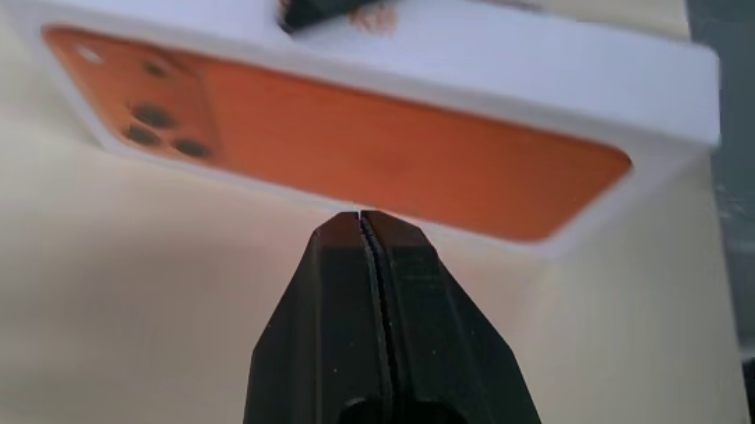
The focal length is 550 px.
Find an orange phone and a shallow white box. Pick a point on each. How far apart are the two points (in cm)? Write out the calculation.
Orange phone: pixel (217, 108), depth ≈ 16.3 cm
Shallow white box: pixel (508, 126), depth ≈ 13.2 cm
Gap in the image plane ≈ 7.6 cm
Depth gap = 16.3 - 13.2 = 3.1 cm
Straight-line distance = √(gap in the image plane² + depth gap²) = √(7.6² + 3.1²) = 8.2 cm
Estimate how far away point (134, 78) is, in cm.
16.2
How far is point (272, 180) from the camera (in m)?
0.195
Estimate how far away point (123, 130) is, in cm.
19.3
